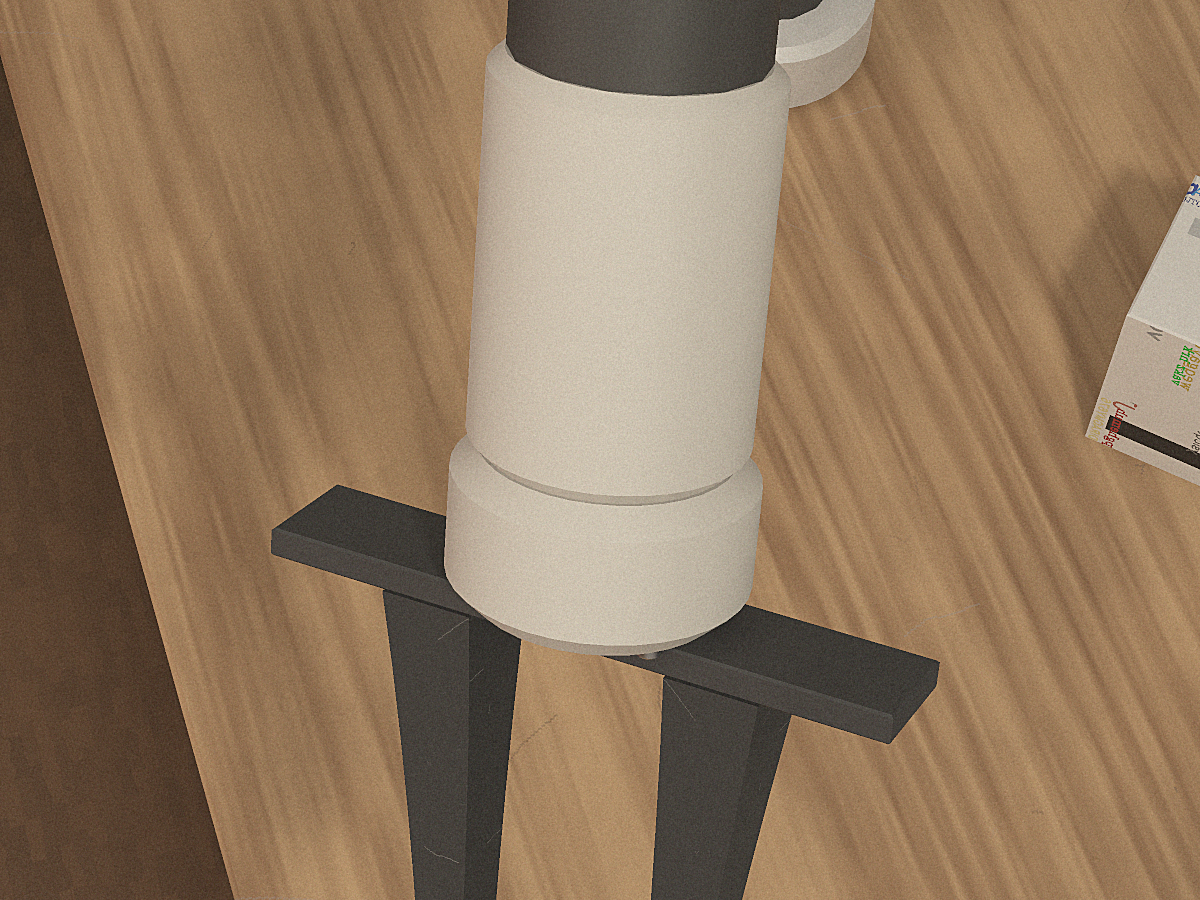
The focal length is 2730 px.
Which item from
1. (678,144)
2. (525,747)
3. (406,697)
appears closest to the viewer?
(678,144)

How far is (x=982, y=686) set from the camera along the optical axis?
88.9 centimetres

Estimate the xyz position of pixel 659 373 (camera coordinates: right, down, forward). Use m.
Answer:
(0.010, -0.013, 0.462)

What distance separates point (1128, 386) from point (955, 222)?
0.111m

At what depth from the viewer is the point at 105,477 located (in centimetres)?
187.2

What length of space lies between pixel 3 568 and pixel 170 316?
925 mm

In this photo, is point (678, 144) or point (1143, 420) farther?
point (1143, 420)

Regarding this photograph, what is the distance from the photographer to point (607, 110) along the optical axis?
1.454 ft

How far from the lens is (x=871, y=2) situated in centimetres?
99.0

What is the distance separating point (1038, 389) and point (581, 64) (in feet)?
1.728

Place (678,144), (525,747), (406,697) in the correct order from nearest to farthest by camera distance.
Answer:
1. (678,144)
2. (406,697)
3. (525,747)

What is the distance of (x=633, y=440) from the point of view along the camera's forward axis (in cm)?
46.7

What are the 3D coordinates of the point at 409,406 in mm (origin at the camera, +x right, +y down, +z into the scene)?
(-65, -15, 938)

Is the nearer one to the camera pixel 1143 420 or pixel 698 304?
pixel 698 304

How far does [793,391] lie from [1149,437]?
12.2 cm

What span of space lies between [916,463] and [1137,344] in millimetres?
91

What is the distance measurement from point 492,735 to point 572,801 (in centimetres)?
33.8

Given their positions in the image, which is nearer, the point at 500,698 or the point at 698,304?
the point at 698,304

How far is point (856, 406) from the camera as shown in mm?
942

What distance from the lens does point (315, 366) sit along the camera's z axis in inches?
37.23

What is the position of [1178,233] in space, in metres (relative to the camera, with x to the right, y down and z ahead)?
(0.188, -0.070, 0.886)

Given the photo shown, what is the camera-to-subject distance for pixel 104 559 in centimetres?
184.1

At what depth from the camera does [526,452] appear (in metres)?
0.473
